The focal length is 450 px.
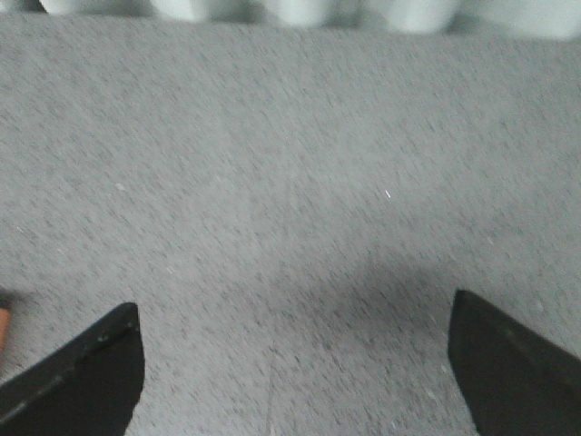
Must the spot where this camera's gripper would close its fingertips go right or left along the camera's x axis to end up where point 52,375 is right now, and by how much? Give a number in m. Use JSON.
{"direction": "left", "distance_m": 0.045}

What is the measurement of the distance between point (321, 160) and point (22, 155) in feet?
0.91

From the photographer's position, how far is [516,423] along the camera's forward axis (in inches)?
3.36

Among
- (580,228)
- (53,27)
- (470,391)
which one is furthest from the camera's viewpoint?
(53,27)

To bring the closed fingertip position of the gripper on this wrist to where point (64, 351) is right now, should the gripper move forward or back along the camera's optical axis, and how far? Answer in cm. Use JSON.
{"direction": "back", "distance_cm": 2.8}

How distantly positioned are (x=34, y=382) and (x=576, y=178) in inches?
18.12

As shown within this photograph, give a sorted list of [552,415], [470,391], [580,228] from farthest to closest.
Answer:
[580,228] → [470,391] → [552,415]

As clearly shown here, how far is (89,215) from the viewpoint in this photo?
1.309 feet

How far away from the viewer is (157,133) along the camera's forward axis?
42.8 cm

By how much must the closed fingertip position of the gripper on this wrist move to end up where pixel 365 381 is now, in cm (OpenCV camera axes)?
(5.8, 10.4, 23.6)

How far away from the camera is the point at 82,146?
423 mm

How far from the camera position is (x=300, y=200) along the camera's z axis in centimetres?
40.5

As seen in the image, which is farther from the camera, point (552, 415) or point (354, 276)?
point (354, 276)

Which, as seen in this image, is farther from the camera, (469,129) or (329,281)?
(469,129)

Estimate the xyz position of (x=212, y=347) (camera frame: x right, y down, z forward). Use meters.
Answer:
(-0.060, 0.112, 0.360)

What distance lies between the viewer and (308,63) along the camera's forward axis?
0.46 metres

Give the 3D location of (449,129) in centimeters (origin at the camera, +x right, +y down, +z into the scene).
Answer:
(15.6, -7.5, 43.2)

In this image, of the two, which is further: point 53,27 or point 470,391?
point 53,27

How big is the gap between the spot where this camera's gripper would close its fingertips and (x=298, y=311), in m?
0.26

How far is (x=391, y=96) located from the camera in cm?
44.5

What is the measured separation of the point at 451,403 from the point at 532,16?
0.39 metres

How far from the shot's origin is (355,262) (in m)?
0.39

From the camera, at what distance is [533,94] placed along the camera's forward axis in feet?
1.47

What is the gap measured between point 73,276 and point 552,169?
0.44m

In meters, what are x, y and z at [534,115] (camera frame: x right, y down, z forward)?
(0.239, -0.089, 0.438)

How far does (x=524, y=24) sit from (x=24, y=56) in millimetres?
517

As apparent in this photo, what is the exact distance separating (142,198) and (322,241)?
166 mm
